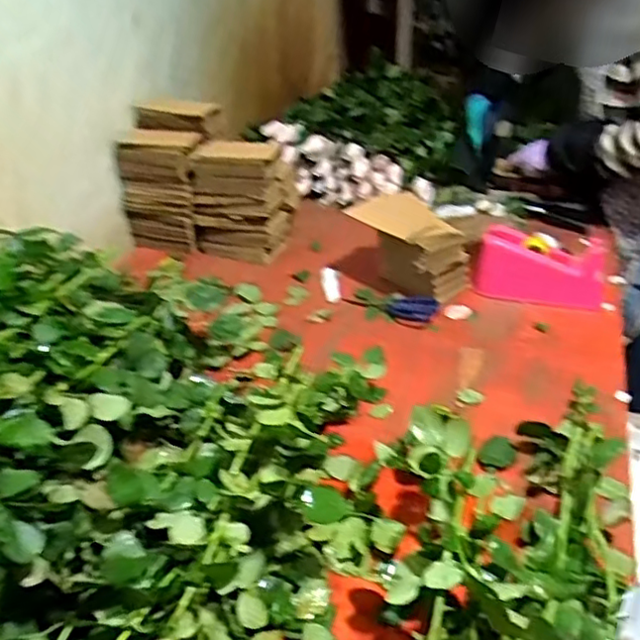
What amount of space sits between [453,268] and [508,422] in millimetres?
329

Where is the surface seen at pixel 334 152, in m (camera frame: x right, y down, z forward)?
(0.032, -0.374, 1.370)

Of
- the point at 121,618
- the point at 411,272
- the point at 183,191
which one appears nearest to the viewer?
the point at 121,618

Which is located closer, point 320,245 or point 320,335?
point 320,335

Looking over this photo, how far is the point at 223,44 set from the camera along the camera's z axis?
1.471 metres

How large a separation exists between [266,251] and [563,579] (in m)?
0.813

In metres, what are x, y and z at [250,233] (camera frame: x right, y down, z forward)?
(-0.135, -0.168, 1.190)

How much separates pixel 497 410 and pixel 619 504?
0.193 metres

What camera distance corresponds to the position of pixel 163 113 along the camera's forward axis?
1166 millimetres

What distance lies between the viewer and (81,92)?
3.645 ft

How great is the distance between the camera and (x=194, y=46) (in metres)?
1.379

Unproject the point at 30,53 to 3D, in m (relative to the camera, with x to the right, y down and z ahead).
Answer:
(-0.487, -0.447, 1.035)

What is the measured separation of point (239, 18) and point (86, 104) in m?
0.561

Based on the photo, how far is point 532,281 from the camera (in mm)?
1042

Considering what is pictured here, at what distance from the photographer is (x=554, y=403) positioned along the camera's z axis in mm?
835

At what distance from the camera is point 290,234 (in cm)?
130.8

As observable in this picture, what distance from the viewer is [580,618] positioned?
521mm

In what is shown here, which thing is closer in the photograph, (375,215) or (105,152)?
(375,215)

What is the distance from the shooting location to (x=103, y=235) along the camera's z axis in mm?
1215

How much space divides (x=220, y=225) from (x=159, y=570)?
0.759 meters

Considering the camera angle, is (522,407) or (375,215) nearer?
(522,407)

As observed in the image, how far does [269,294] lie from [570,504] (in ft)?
2.109

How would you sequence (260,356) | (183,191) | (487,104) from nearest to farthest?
(260,356)
(183,191)
(487,104)
